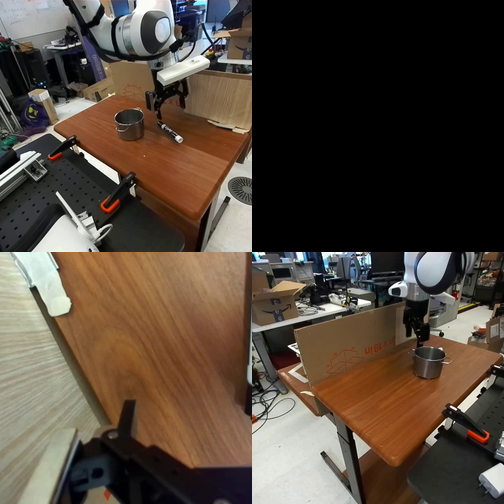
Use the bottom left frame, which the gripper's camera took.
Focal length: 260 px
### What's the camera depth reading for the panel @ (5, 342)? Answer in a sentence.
I'd estimate 167 millimeters.

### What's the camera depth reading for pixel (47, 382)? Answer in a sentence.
I'd estimate 186 millimeters.

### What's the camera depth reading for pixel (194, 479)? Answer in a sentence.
I'd estimate 78 millimeters.

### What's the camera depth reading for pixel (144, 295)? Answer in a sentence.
I'd estimate 186 millimeters.

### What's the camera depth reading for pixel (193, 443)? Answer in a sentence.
I'd estimate 207 millimeters.

